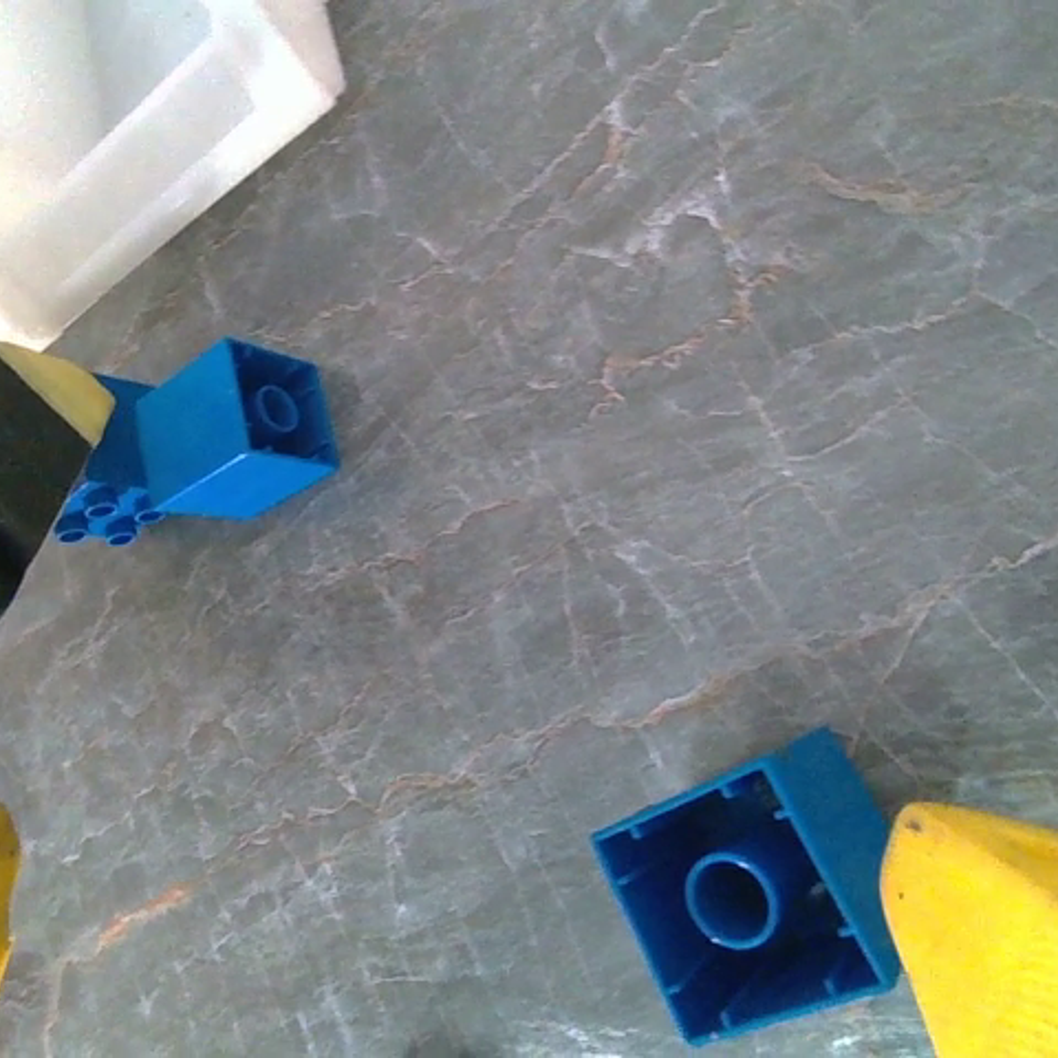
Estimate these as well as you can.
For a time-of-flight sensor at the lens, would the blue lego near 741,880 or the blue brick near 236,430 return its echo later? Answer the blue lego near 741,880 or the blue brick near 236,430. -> the blue brick
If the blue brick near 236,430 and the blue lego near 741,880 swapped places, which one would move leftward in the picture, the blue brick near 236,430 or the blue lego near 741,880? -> the blue lego
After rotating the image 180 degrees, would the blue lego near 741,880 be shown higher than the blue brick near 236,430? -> yes
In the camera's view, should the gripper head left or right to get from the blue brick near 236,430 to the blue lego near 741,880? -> right
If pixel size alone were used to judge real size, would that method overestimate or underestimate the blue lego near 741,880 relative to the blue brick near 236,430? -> overestimate
